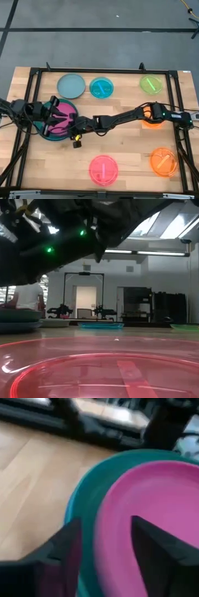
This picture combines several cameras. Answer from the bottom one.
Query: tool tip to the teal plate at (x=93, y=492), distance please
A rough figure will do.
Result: roughly 0.08 meters
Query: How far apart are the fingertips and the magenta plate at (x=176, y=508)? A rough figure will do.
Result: roughly 0.13 meters
